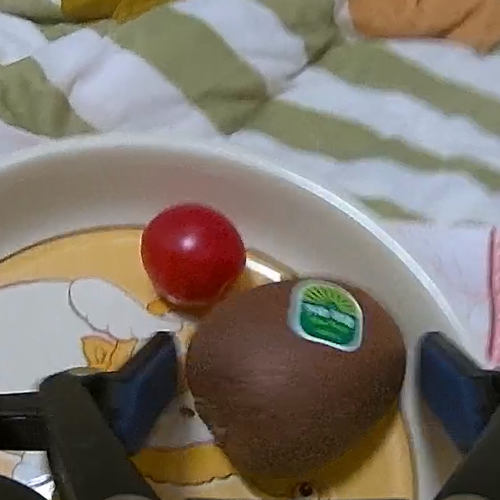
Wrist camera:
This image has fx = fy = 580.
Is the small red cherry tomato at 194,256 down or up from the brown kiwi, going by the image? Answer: Up
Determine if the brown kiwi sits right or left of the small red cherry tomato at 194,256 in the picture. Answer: Right
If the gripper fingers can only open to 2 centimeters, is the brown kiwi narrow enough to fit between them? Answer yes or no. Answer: No
